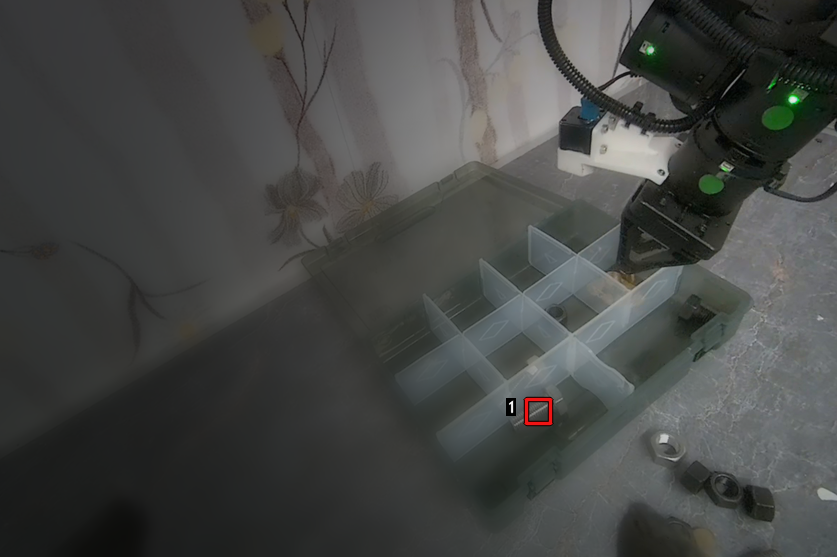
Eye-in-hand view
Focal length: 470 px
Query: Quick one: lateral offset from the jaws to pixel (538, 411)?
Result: right: 142 millimeters
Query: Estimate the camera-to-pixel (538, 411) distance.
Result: about 411 millimeters
